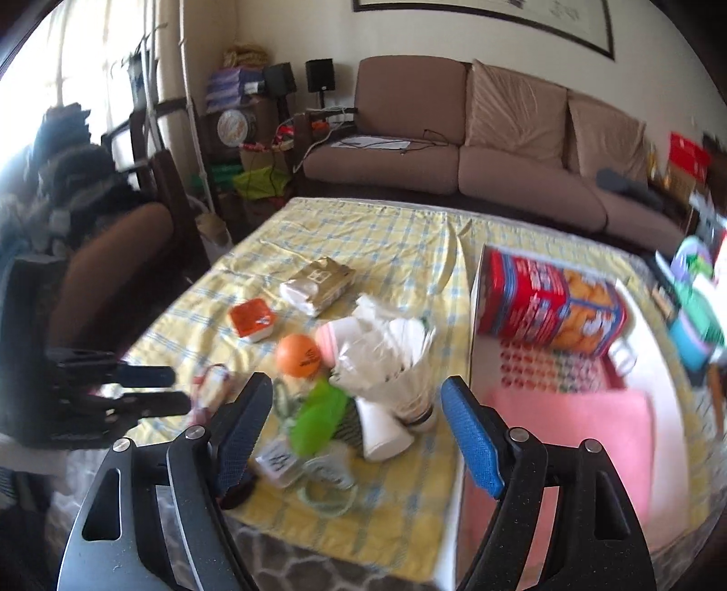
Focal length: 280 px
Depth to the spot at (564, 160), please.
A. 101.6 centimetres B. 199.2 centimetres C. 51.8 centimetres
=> A.
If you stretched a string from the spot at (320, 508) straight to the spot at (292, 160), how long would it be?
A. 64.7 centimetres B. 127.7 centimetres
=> B.
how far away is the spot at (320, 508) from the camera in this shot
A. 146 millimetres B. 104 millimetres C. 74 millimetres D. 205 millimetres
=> A.
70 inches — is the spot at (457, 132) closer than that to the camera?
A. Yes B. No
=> A.
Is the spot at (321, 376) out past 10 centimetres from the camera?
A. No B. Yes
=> B.
